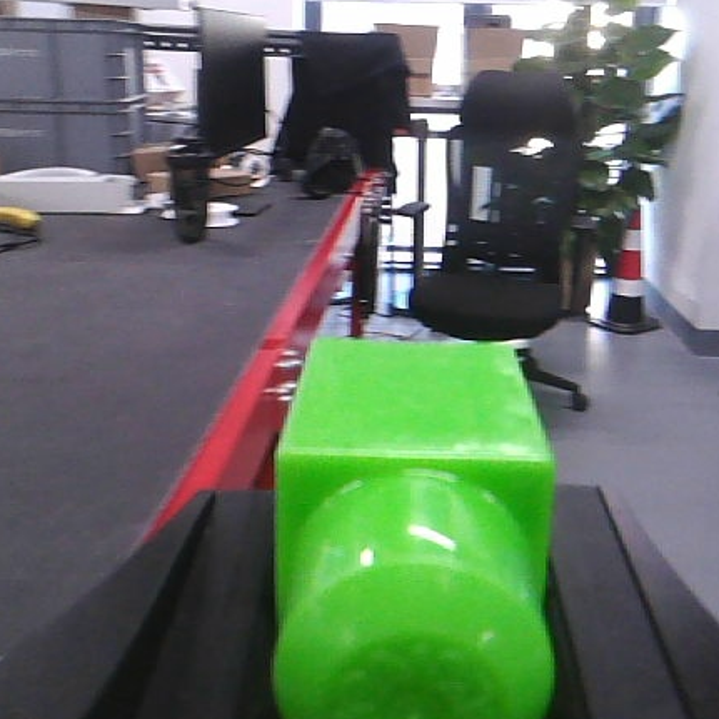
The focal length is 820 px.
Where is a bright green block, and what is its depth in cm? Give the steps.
Position in the image: (416, 464)
Endpoints: (277, 540), (547, 543)
Apparent span = √((547 − 277)² + (543 − 540)²) = 270 px
True span ≈ 3.0 cm
Distance from the camera = focal length × true span ÷ apparent span = 820 × 3.0 ÷ 270 = 9.1 cm
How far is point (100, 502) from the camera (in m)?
0.66
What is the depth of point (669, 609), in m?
0.09
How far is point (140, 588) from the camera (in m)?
0.09
